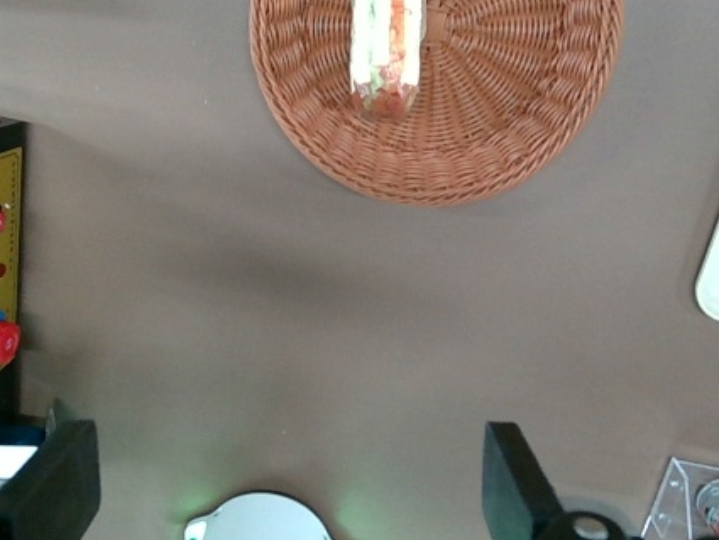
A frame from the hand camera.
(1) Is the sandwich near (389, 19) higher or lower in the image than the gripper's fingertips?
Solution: higher
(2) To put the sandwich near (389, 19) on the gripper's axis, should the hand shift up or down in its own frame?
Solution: up
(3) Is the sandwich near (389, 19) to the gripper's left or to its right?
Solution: right
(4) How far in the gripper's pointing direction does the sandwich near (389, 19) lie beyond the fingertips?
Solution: 0.337 metres
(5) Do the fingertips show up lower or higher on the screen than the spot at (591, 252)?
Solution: lower
